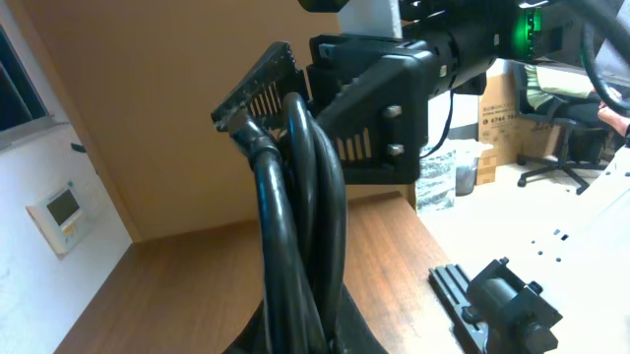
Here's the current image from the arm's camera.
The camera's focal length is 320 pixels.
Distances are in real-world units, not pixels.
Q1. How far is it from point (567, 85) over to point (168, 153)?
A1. It comes to 2310 mm.

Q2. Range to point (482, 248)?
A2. That's 1789 mm.

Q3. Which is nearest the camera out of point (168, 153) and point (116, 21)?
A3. Point (116, 21) is nearer the lens.

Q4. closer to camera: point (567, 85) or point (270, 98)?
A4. Going with point (270, 98).

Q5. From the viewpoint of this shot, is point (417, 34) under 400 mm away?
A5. yes

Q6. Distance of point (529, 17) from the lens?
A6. Depth: 213 mm.

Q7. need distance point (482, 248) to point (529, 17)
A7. About 1837 mm apart.

